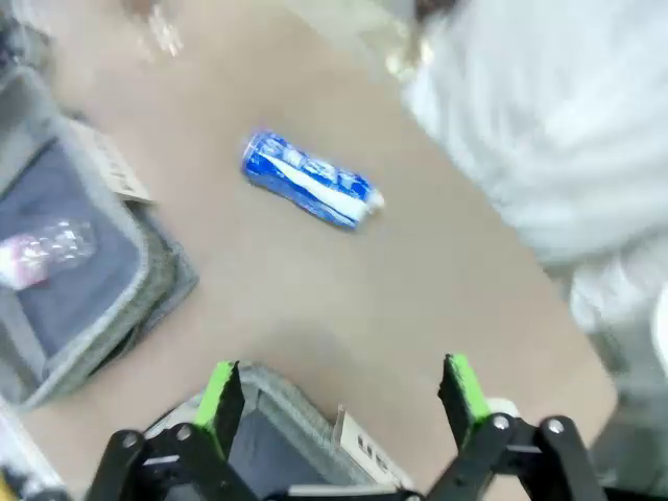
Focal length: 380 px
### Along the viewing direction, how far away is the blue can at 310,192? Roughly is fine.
35 centimeters.

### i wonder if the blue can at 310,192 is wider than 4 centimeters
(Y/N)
Y.

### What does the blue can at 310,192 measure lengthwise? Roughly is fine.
14 centimeters.

